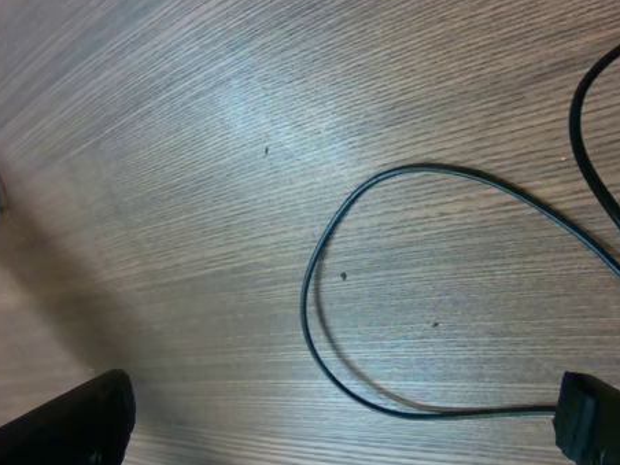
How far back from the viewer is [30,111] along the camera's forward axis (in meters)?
0.342

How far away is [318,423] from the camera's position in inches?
11.17

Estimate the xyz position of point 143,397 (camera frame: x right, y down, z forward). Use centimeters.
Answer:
(-13.7, 13.7, 38.2)

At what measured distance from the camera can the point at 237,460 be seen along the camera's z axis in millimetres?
341

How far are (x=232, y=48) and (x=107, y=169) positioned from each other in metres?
0.137

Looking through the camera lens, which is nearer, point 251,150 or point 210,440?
point 251,150

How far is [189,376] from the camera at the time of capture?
339 millimetres

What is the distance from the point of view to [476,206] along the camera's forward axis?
0.191m

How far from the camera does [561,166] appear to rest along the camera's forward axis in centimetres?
16.8

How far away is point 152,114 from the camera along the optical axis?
27.8cm

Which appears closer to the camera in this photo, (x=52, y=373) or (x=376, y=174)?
(x=376, y=174)

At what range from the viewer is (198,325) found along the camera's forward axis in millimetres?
316

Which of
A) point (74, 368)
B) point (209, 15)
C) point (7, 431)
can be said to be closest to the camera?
point (7, 431)

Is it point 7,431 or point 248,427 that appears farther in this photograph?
point 248,427

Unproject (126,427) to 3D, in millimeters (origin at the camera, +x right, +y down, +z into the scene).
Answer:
(-37, 40, 95)

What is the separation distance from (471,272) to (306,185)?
94 millimetres

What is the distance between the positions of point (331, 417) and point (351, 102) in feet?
0.623

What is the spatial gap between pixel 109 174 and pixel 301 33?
0.583 feet

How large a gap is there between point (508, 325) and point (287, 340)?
0.133 meters

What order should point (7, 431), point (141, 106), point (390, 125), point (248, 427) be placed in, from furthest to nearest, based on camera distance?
point (248, 427), point (141, 106), point (390, 125), point (7, 431)

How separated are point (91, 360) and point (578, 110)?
41.7cm

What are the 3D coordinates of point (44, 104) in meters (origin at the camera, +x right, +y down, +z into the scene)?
(-0.186, -0.090, 0.331)

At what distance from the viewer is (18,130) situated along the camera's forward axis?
1.172 feet
